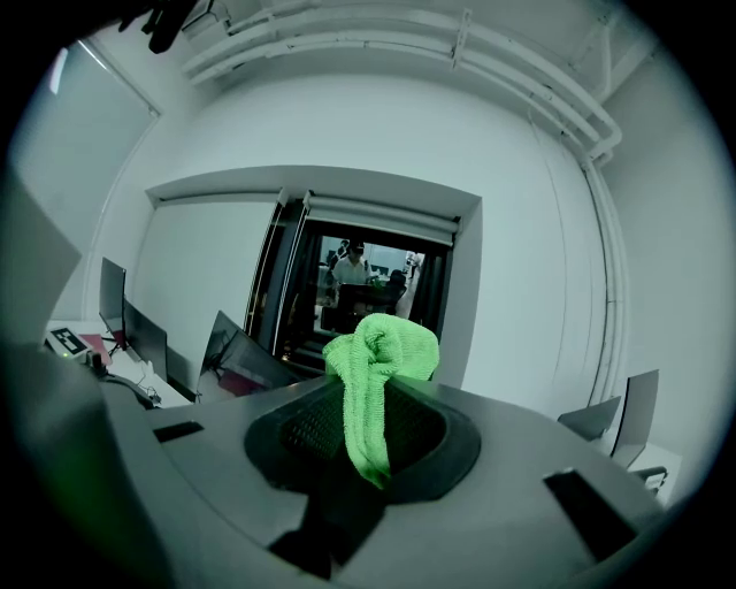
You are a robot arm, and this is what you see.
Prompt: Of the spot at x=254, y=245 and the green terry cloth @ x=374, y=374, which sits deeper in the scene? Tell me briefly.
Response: It's the spot at x=254, y=245.

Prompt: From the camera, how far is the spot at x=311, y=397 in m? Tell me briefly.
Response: The camera is 0.069 m from the spot at x=311, y=397.

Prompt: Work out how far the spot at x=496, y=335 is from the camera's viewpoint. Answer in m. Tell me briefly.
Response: Estimated at 0.493 m.

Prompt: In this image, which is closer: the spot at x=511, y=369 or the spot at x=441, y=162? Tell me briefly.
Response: The spot at x=511, y=369 sits closer.

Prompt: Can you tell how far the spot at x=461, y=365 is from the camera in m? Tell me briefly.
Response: Roughly 0.512 m from the viewpoint.

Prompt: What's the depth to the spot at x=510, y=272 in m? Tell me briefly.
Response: About 0.519 m from the camera.

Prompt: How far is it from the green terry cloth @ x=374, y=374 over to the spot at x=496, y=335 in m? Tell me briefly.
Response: It's about 0.591 m.

